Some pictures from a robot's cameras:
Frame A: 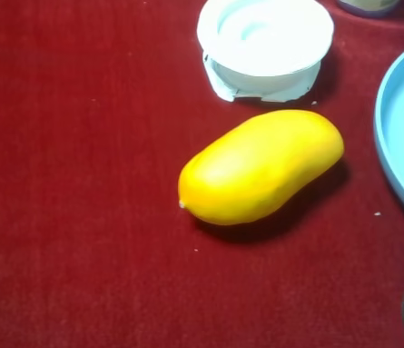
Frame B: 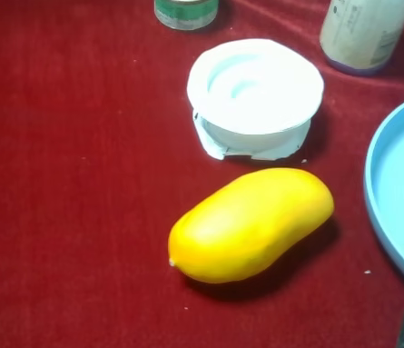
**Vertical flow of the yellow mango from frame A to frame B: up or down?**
Down

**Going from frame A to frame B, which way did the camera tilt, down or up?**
Up

